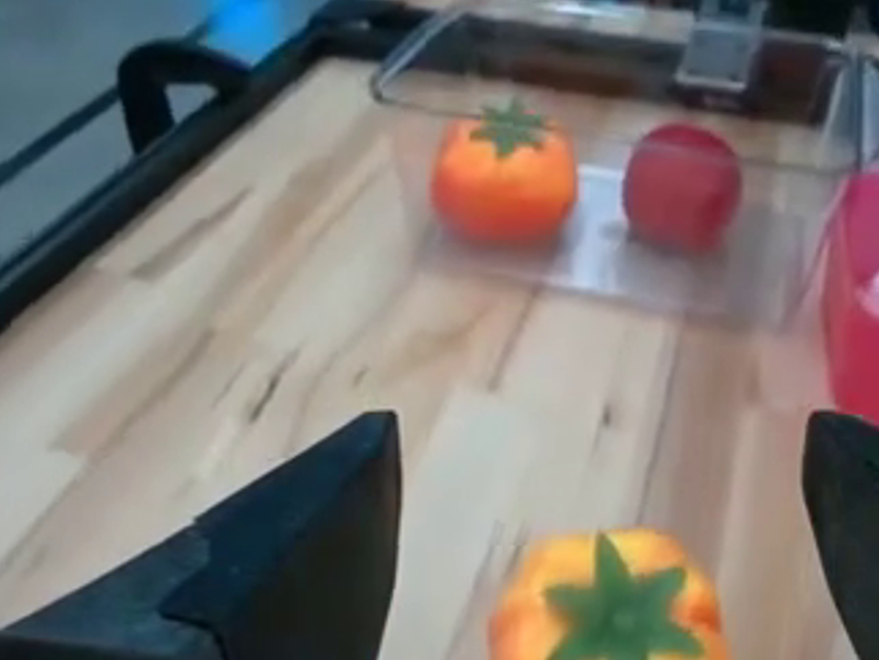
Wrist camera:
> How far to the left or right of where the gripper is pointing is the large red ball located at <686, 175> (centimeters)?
From here, 6.3 centimeters right.
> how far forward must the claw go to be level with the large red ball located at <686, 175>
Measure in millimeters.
Approx. 297 millimeters.
